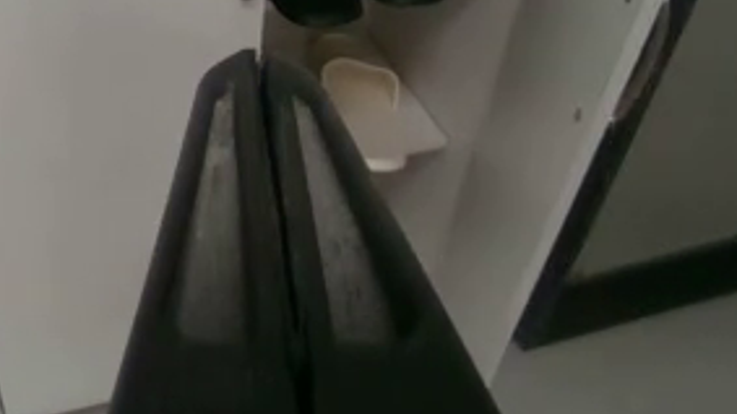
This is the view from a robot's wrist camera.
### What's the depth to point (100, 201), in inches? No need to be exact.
Depth: 25 inches.

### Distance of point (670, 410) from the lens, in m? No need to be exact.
It's 1.18 metres away.

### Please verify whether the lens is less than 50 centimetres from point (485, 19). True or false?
False

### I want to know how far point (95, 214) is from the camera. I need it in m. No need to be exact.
Around 0.63 metres.

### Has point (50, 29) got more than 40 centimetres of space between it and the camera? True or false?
True

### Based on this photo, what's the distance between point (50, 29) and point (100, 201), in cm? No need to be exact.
They're about 17 centimetres apart.

